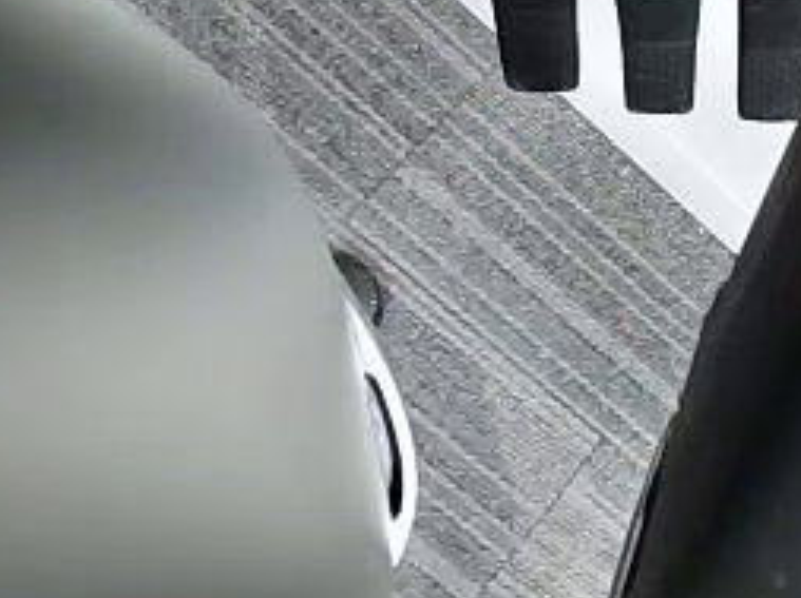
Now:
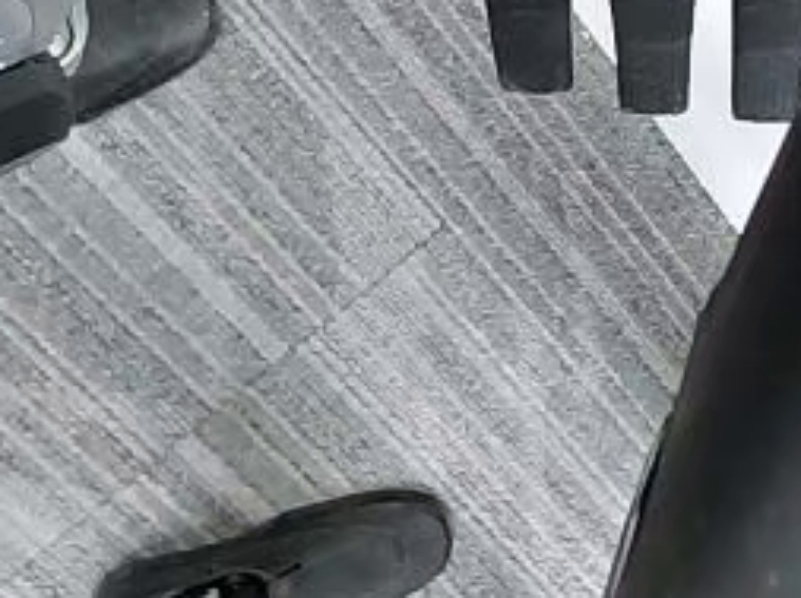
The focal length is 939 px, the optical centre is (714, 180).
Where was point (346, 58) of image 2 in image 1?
[491, 300]
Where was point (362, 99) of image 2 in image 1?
[510, 335]
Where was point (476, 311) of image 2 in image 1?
hidden
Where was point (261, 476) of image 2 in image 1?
out of view
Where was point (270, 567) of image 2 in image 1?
out of view
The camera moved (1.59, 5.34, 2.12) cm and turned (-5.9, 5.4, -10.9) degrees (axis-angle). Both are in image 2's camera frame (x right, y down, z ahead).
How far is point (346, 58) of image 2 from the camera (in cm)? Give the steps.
Same point in image 1: (491, 300)
Lens distortion: small
With the camera's turn undone = (491, 300) rotated by (5.9, -5.4, 10.9) degrees = (387, 151)
Disparity in y = 151 - 58 = 93 px
Pixels from centre = 151 - 180 = -29 px
Depth = (focal length * move down - pixels from centre * move ahead) / disparity = (939 * 5.34 - (-29) * 2.12) / 93 = (5014.26 - (-61.48)) / 93 = 5075.74 / 93 = 54.6 cm
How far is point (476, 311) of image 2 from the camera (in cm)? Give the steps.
Same point in image 1: hidden, so can't triangulate
Depth ~ 59.0 cm
